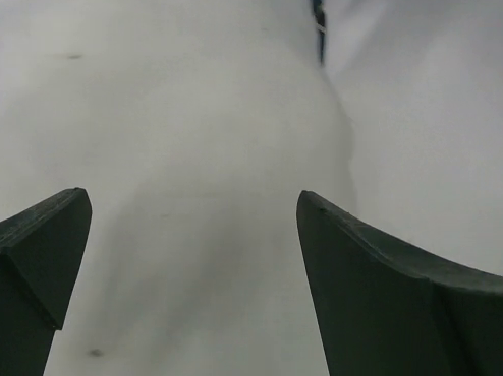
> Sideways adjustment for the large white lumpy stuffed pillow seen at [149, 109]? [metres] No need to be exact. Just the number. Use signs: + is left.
0.03
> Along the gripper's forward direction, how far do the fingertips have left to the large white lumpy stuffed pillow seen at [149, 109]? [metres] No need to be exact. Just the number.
0.08
